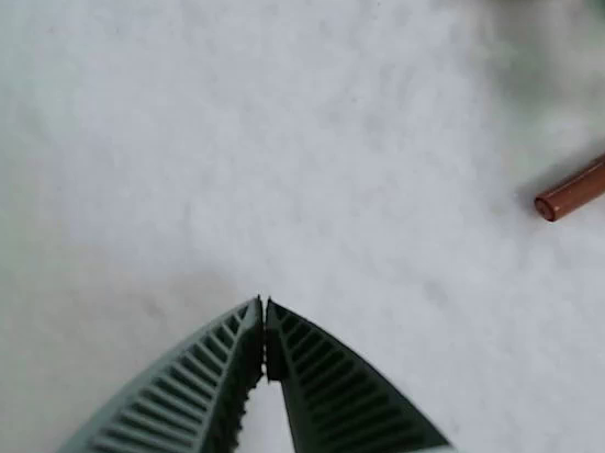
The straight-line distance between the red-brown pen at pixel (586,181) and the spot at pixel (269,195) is 123 mm.
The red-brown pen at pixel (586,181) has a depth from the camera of 196 mm.
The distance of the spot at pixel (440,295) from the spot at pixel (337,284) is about 42 mm.
